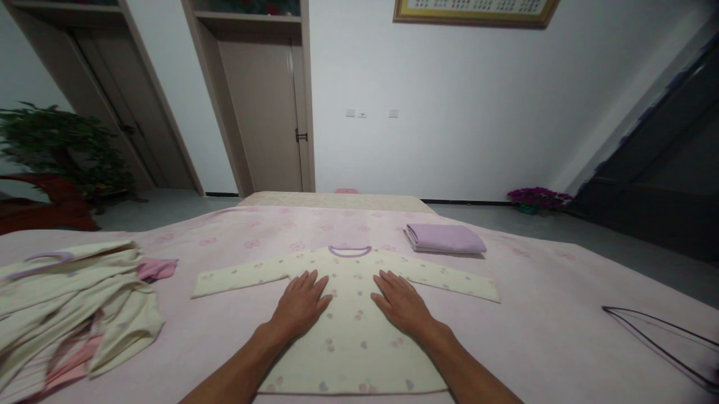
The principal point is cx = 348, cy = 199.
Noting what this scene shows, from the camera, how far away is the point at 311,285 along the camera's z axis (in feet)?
1.322

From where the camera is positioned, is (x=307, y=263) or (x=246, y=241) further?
(x=246, y=241)

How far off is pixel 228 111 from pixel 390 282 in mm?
2265

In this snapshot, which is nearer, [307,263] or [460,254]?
[307,263]

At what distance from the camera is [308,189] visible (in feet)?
7.187

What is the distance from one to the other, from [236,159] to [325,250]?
1.975 m

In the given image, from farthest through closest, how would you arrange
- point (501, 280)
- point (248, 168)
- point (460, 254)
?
point (248, 168)
point (460, 254)
point (501, 280)

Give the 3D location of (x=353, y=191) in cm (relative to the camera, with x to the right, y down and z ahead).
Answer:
(5.5, -10.6, 181.1)

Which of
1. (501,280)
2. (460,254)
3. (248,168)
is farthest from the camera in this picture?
(248,168)

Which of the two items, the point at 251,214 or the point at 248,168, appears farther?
the point at 248,168

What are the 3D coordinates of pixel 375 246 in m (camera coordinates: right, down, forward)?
(0.091, 0.207, 0.581)

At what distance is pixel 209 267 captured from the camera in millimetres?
477

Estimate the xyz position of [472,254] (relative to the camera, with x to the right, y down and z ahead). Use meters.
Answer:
(0.403, 0.235, 0.564)

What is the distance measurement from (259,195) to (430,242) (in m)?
0.945

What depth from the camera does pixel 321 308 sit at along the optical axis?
1.174 ft

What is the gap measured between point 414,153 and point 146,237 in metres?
1.804

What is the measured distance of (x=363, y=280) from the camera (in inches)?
17.58

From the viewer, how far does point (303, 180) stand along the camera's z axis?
2.190 metres

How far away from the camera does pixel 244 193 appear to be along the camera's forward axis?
2.194 metres

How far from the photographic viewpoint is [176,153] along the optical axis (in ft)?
6.521

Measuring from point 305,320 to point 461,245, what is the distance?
1.621 feet

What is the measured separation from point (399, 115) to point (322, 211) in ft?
4.701

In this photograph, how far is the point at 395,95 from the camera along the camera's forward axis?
1474 millimetres
